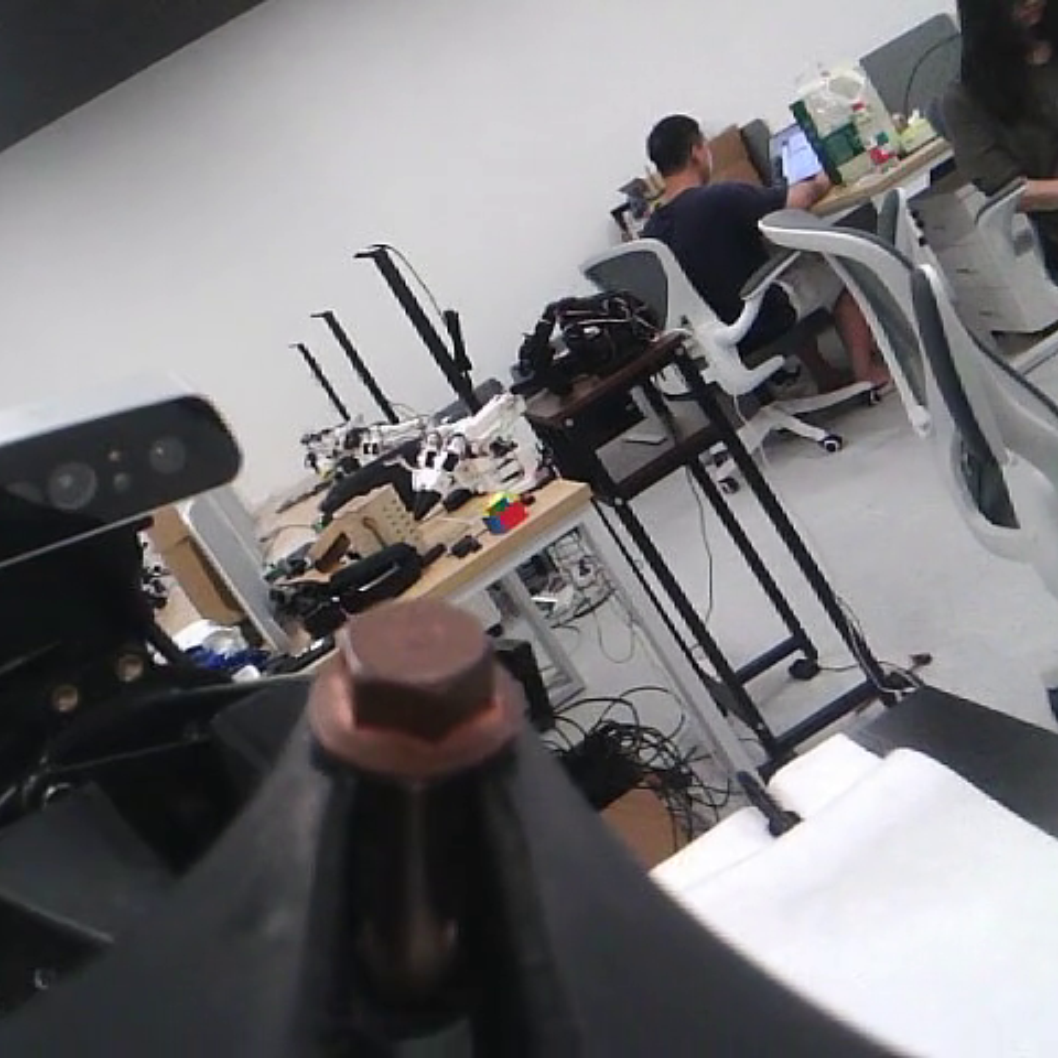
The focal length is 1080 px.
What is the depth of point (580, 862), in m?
0.084
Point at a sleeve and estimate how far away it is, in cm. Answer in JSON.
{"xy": [981, 159], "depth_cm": 265.9}
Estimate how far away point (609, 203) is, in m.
4.872
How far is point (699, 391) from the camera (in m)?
2.090
